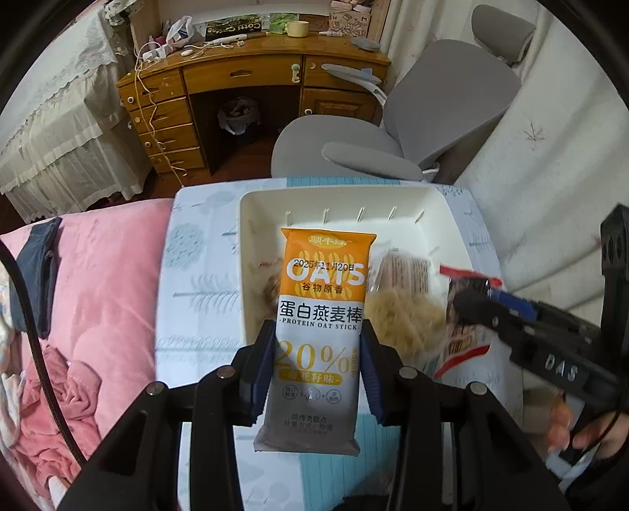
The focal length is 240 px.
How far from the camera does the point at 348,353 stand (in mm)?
100

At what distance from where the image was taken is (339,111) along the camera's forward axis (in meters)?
0.93

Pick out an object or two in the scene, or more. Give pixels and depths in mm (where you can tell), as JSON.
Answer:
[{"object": "white bin", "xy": [251, 244]}, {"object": "dark blue cloth", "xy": [35, 275]}, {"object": "oat bar wrapper", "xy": [318, 315], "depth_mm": 105}]

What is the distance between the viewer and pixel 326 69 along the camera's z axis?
2.221 ft

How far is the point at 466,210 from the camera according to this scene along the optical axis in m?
0.46

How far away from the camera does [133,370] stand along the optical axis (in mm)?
392

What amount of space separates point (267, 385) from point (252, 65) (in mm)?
1041

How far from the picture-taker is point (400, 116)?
2.178 ft

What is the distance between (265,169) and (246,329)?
1241mm

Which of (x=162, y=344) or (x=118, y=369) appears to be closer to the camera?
(x=162, y=344)

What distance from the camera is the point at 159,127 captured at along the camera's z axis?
0.85 m

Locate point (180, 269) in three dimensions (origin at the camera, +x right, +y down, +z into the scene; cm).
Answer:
(-21.5, 0.5, 35.1)

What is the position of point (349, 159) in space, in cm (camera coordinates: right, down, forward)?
(7.2, -21.4, 44.7)

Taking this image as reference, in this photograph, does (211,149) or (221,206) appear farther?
(211,149)

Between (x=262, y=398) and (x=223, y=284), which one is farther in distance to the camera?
(x=223, y=284)

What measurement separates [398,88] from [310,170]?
1.552 feet

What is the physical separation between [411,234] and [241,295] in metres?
0.32

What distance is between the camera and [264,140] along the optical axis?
4.540 feet
